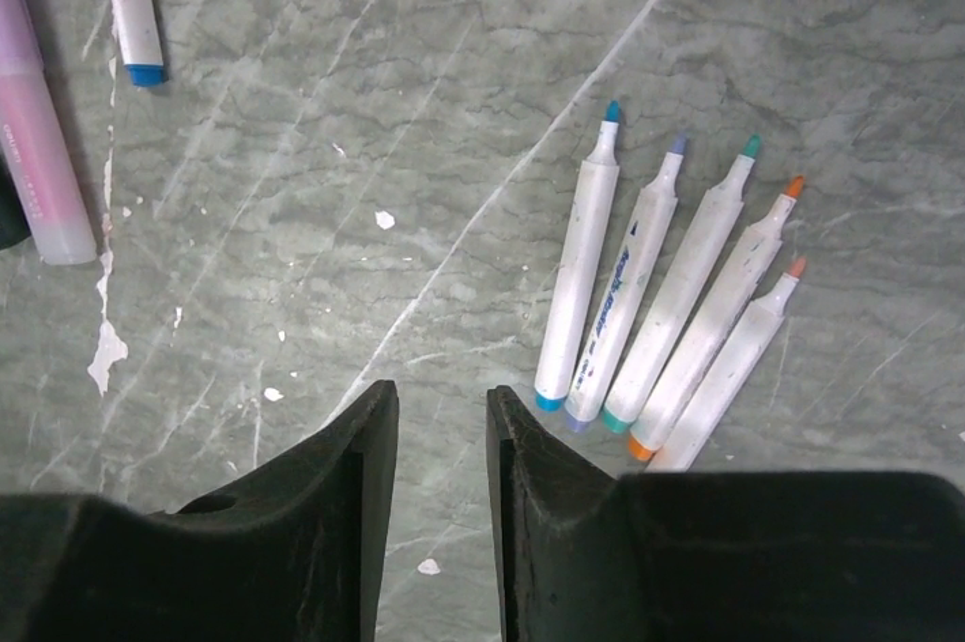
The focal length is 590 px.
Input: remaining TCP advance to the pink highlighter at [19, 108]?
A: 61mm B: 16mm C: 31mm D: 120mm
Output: D
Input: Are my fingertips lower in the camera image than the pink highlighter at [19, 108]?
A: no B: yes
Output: B
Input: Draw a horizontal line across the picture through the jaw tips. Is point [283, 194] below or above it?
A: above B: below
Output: A
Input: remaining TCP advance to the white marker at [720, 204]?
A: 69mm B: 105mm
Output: A
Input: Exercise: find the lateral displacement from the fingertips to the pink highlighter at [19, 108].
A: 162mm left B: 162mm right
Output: A
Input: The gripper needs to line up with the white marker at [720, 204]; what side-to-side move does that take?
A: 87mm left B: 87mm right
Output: B
